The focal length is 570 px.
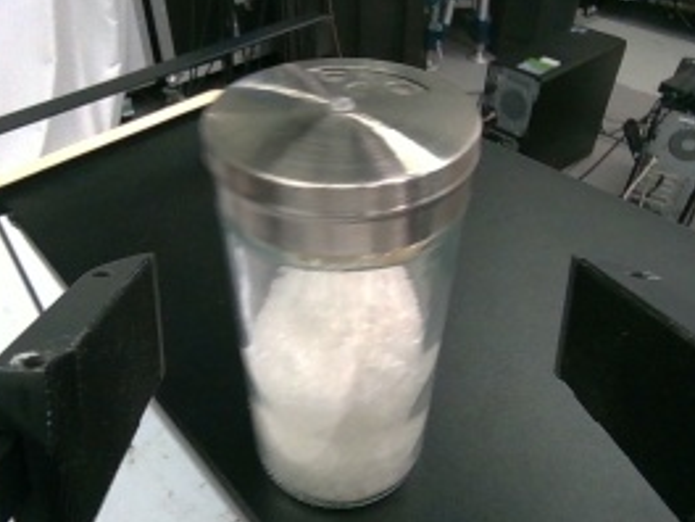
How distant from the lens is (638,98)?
2.173 m

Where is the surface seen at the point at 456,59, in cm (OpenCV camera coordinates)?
(46.8, -87.1, 250.4)

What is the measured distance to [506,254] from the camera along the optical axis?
0.226 metres

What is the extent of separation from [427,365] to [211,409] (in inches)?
3.04

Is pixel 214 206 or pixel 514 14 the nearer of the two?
pixel 214 206

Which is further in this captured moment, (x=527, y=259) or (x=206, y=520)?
(x=206, y=520)

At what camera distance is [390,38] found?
6.675 feet

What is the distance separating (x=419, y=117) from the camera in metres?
0.100

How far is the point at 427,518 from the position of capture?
0.148 meters

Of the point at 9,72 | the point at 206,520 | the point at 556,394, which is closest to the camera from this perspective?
the point at 556,394

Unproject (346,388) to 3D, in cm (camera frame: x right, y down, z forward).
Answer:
(0.0, 2.6, 11.7)

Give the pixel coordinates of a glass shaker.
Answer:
(348, 286)

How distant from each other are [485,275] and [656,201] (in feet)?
5.000

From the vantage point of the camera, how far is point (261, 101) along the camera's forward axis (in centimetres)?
10.4

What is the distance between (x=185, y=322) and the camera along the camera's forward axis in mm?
198

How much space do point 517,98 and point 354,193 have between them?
1.545 metres

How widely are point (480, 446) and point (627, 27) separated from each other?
3.025 meters

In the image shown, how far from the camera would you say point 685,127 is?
137.2cm
